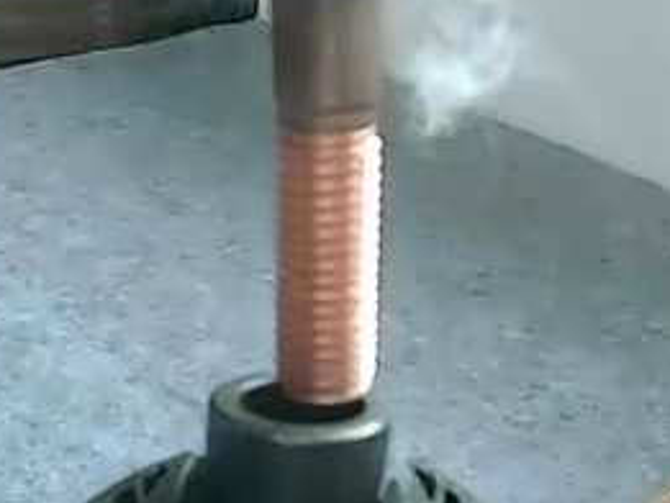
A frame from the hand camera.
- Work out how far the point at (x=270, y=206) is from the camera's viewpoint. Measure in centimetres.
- roughly 53.6 cm
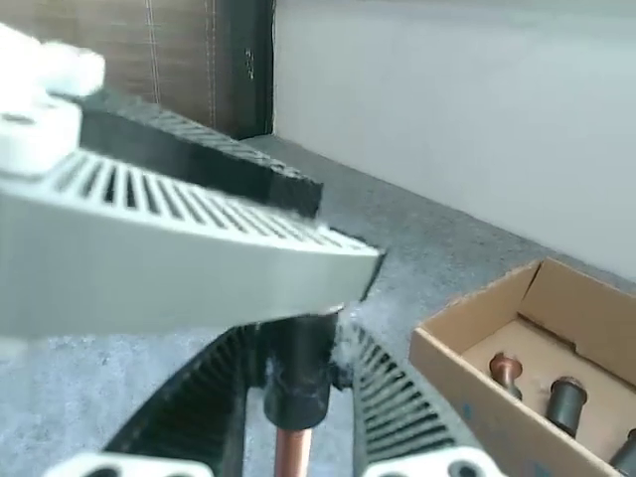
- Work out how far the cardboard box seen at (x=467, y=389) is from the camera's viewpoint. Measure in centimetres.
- roughly 24.4 cm
